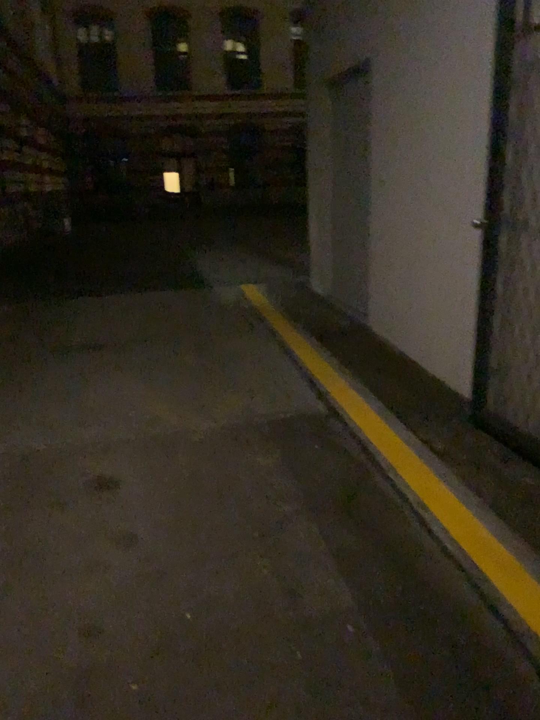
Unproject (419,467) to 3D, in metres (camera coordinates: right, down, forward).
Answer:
(0.72, 0.55, 2.85)

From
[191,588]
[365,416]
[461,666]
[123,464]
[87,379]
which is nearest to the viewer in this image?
[461,666]

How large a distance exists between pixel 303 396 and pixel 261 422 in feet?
1.49

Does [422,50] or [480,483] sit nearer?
[480,483]

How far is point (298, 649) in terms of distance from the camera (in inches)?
74.7

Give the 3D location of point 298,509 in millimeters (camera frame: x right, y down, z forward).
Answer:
(133, 711, 2691)

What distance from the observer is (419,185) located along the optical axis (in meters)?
4.03

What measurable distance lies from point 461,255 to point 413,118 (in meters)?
1.13

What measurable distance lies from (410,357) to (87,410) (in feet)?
7.55

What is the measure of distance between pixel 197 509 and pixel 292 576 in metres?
0.65

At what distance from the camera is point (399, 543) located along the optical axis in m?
2.43

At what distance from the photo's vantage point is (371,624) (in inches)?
78.6

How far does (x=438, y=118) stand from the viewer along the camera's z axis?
3.68 m

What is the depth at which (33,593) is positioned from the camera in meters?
2.21

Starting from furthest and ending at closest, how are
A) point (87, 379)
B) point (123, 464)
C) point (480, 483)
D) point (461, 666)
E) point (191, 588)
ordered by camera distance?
point (87, 379) > point (123, 464) > point (480, 483) > point (191, 588) > point (461, 666)

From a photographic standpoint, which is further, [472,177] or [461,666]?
[472,177]

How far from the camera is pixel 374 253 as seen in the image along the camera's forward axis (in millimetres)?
4965

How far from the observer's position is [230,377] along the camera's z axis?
4.33 metres

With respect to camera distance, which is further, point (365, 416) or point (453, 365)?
point (453, 365)

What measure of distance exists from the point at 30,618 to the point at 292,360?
2.84m

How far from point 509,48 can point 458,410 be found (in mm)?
1911

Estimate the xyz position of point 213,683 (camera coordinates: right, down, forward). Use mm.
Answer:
(-166, 996, 1785)

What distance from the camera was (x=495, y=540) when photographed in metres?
2.32
